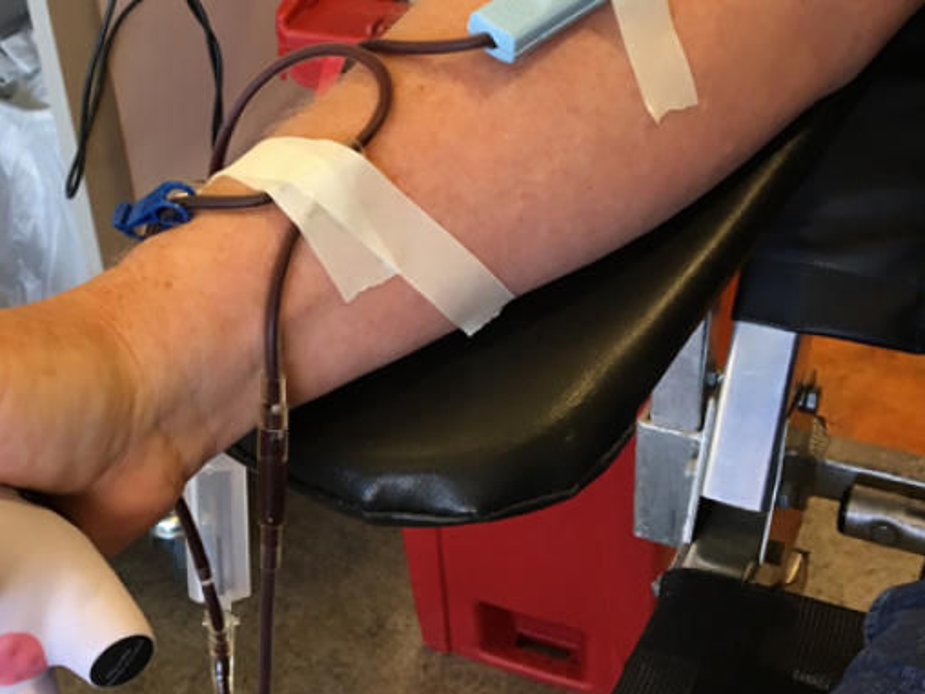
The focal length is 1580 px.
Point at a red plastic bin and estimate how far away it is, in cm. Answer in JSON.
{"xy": [543, 587], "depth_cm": 116.6}
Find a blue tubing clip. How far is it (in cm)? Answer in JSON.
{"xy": [153, 212], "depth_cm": 60.6}
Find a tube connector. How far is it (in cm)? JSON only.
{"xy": [274, 419], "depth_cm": 57.0}
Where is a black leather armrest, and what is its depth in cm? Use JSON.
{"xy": [539, 368], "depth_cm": 58.2}
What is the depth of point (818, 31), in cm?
61.8
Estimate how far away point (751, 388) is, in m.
0.74
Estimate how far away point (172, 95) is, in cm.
118.6
